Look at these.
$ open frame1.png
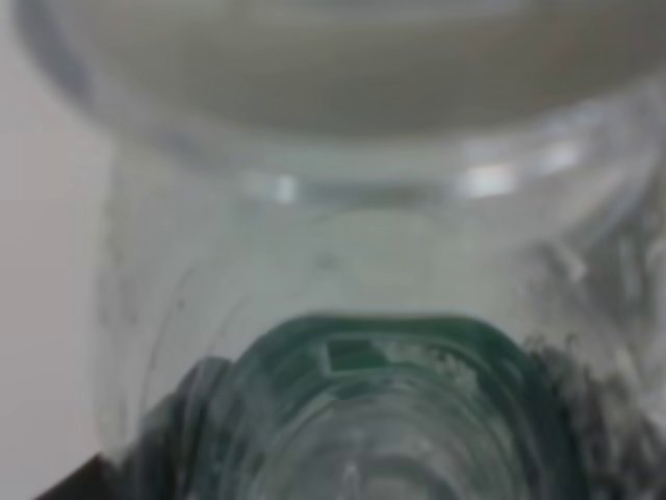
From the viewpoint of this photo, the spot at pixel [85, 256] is 0.21 m away.
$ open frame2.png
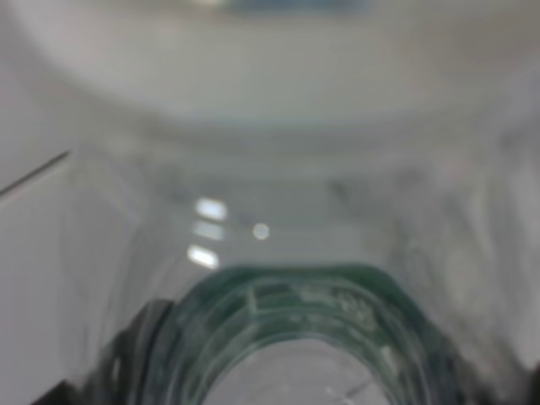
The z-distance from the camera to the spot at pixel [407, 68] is 0.24 m.
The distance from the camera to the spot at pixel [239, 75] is 0.24 m.
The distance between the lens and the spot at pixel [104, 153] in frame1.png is 0.24 m.
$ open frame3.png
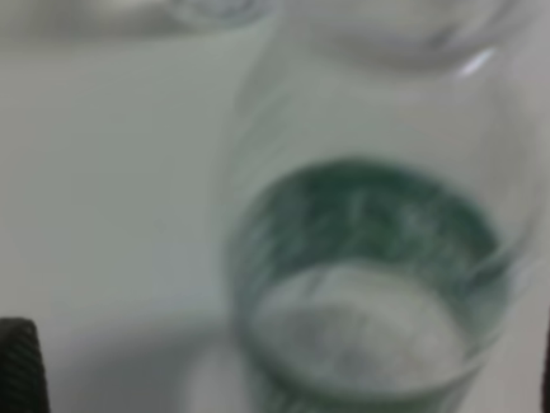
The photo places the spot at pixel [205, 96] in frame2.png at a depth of 0.23 m.
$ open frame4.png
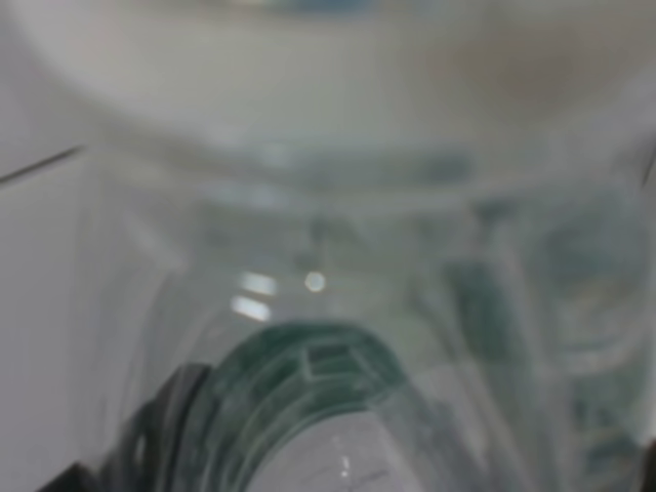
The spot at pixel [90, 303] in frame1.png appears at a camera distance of 0.20 m.
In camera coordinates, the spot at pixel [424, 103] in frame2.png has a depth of 0.24 m.
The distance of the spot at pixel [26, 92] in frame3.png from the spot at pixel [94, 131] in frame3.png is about 0.04 m.
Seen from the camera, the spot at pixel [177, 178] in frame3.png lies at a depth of 0.26 m.
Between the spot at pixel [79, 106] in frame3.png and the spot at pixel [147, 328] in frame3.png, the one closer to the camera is the spot at pixel [147, 328] in frame3.png.
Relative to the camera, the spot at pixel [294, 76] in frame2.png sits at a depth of 0.24 m.
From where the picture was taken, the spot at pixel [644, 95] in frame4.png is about 0.26 m away.
